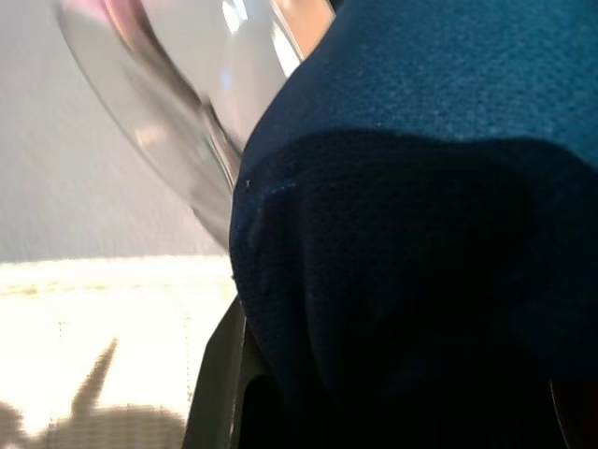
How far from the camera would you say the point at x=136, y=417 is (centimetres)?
28.8 centimetres
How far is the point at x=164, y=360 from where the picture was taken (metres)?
0.311 metres
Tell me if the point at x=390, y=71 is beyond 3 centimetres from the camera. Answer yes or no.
yes
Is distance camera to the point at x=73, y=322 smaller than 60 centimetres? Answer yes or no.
yes
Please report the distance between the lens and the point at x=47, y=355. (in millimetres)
295 millimetres
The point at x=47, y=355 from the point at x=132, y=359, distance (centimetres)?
6.6 centimetres
